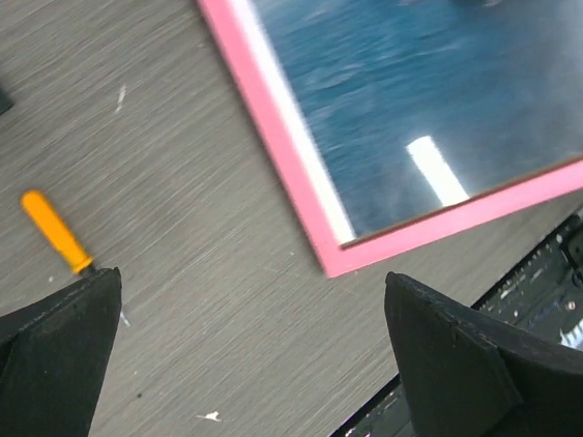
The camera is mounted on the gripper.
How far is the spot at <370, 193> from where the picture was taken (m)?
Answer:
Estimated at 0.413 metres.
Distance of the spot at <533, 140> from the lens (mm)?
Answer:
Somewhere near 416 millimetres.
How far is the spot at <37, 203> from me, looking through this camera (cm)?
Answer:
Its depth is about 33.4 centimetres.
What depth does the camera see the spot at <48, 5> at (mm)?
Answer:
Maybe 340 millimetres.
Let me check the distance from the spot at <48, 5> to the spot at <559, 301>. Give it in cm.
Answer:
60.0 centimetres or so.
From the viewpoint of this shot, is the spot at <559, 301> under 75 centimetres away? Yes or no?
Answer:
yes
